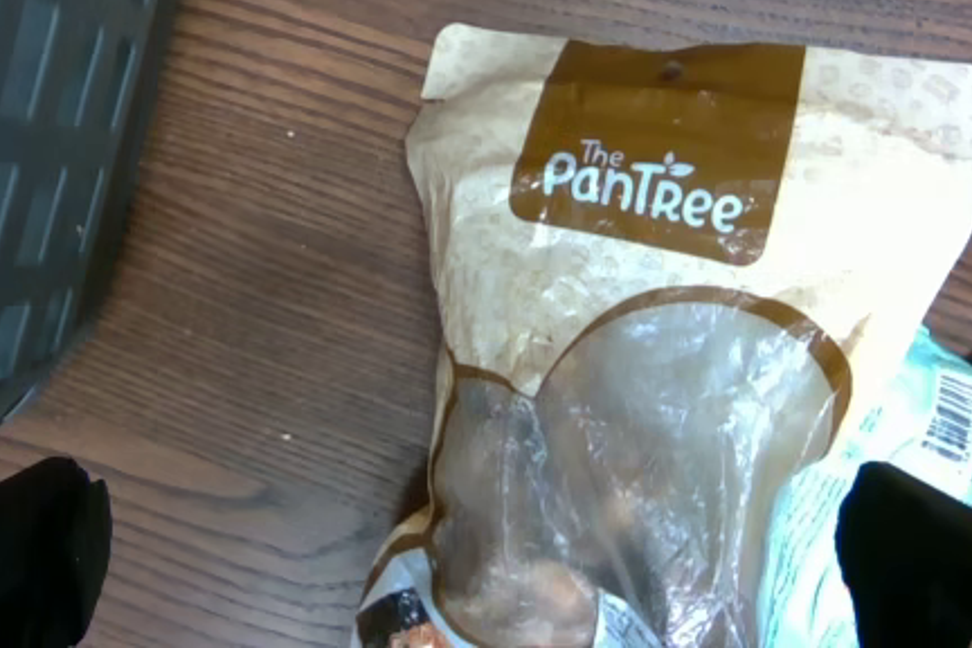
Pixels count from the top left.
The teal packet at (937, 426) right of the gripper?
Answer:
yes
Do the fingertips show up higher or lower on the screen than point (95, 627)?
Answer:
higher
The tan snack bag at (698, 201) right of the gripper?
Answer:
yes
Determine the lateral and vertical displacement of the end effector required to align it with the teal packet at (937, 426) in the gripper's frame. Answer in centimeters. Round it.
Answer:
15 right and 7 down
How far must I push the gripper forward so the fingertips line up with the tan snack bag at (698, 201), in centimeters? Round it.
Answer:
11
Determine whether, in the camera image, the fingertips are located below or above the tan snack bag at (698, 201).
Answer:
below
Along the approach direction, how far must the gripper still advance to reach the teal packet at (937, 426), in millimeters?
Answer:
100
